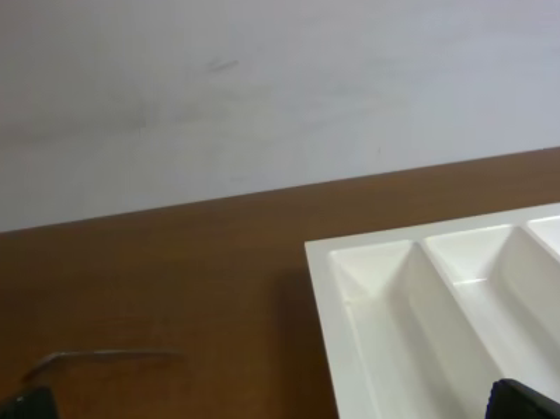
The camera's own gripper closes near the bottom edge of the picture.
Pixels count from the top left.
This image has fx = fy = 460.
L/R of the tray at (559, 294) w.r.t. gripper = right
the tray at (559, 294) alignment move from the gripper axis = 21cm to the right, 10cm down
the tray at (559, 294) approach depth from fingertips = 21cm
